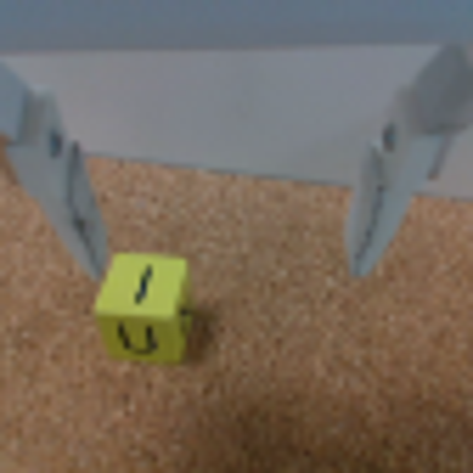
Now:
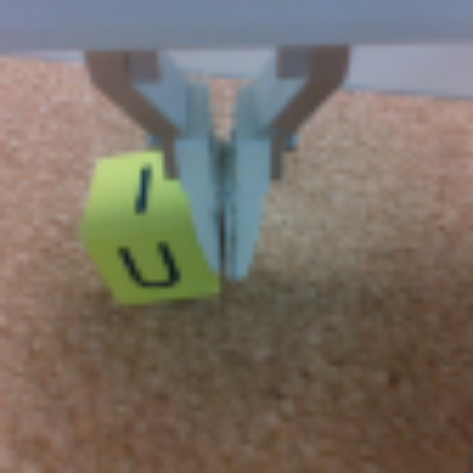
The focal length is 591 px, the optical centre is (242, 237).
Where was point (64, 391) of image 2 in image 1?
out of view
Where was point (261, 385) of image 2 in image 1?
[114, 390]
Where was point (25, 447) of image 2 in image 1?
out of view
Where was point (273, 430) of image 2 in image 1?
[115, 420]
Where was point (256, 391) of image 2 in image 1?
[109, 394]
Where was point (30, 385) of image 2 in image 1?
out of view
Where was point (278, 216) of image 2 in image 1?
hidden
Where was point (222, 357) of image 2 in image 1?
[91, 371]
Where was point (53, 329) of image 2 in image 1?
out of view
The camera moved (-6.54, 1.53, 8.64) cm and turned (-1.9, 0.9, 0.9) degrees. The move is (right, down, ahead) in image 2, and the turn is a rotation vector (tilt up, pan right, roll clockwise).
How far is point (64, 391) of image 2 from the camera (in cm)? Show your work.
Same point in image 1: out of view, so can't triangulate
Depth ≈ 17.6 cm
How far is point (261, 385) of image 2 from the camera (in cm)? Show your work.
Same point in image 1: (114, 390)
Lens distortion: small
Corrected for the turn = (114, 390) rotated by (1.9, -0.9, -0.9) degrees = (108, 372)
Disparity in x = 108 - 261 = -153 px
Pixels from centre = 108 - 242 = -134 px
Depth = (focal length × move right - pixels from centre × move ahead) / disparity = (591 × (-6.54) - (-134) × 8.64) / (-153) = (-3865.14 - (-1157.76)) / (-153) = -2707.38 / (-153) = 17.7 cm
